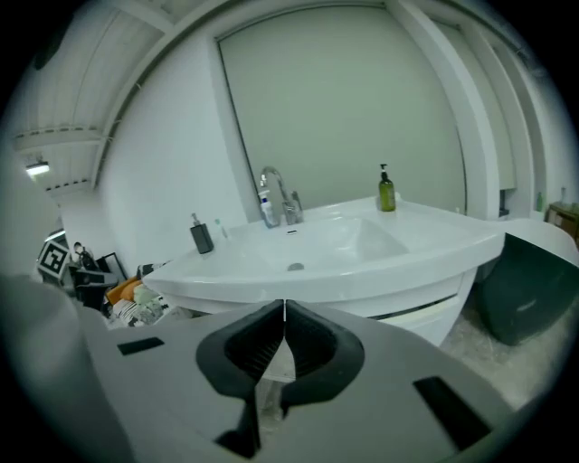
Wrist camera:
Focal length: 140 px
Of the point at x=221, y=288 and the point at x=249, y=207, the more remote from the camera is the point at x=249, y=207.
The distance between the lens and the point at x=340, y=177 is 75 cm.
Checking the point at x=187, y=171 against the point at x=294, y=288, the one with less depth is the point at x=294, y=288.
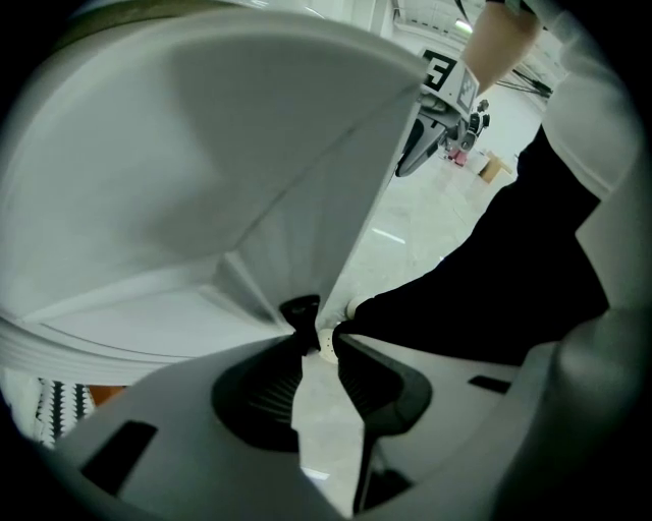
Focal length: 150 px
Of the point at x=330, y=386 and the point at x=426, y=236, the more remote from the camera is the point at x=426, y=236.
The distance between the lens and the point at x=344, y=300 is 69 cm.
Checking the point at x=449, y=236 against the point at x=376, y=286, the one with less depth is the point at x=376, y=286.
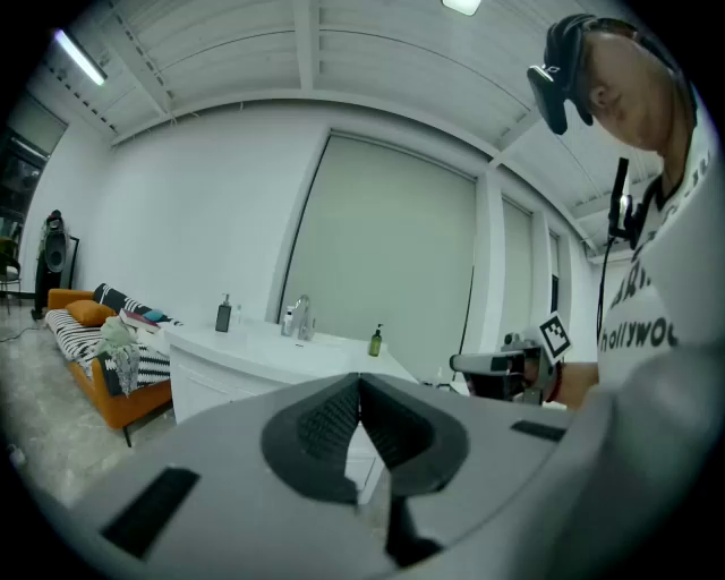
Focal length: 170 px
Of the point at x=303, y=206 and the point at x=239, y=221, the more remote from the camera is the point at x=303, y=206.
The distance between the lens and the point at x=337, y=185 is 130 cm.
Checking the point at x=427, y=210 against the point at x=293, y=380, the one with less depth is the point at x=293, y=380.
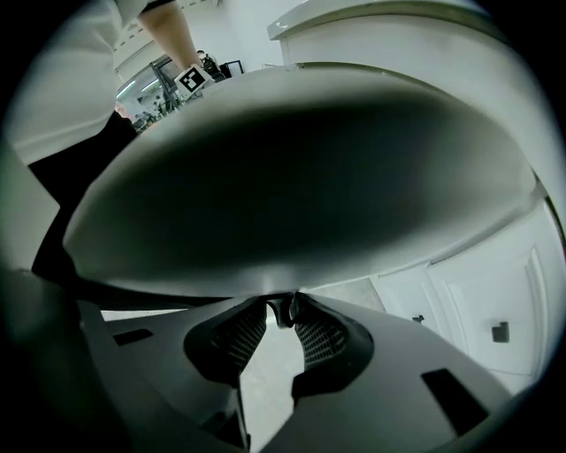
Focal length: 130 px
The distance between the lens and the point at x=278, y=350 is 49 cm.
